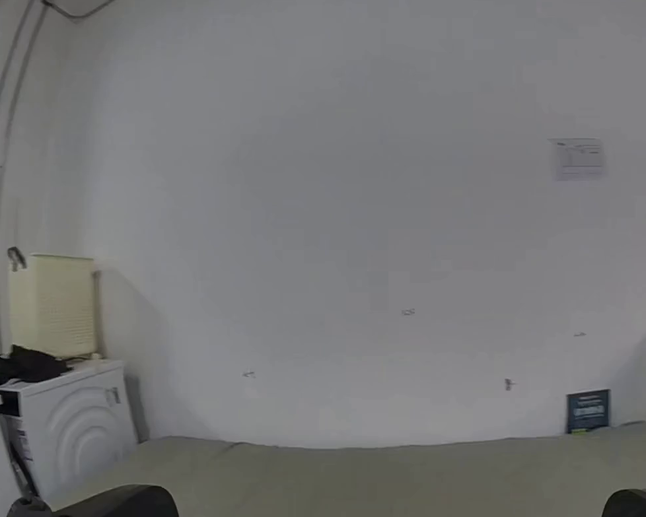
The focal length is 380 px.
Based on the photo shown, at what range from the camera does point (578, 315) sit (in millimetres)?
1072

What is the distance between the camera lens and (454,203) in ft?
4.071

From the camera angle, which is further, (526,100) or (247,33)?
(247,33)

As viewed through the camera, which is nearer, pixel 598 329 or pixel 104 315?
pixel 598 329

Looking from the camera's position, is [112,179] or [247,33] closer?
[247,33]

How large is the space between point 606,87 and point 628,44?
0.294m

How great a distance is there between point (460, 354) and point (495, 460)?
15.17 inches

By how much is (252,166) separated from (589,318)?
4.576 feet

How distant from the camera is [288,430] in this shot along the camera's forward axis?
1354 mm

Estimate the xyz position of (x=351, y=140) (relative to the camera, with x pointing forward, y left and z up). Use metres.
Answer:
(1.374, -0.095, 0.443)

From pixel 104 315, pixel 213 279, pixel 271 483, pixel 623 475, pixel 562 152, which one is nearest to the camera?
pixel 623 475

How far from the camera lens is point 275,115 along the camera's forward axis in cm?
148.2

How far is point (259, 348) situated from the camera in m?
1.418

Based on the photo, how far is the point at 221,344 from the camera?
4.834 ft

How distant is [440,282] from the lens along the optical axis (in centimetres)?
123.3

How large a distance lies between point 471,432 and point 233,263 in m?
1.107

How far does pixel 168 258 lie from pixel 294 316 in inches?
25.84

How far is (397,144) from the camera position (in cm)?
132.0

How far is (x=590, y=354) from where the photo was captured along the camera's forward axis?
1043mm

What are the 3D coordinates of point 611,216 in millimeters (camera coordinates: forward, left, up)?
(1057, -1001, 188)

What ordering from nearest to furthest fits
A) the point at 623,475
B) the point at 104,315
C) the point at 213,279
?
the point at 623,475 → the point at 213,279 → the point at 104,315

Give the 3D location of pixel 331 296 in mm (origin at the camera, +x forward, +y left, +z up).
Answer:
(1346, -29, -137)

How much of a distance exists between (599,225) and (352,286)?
3.022 feet
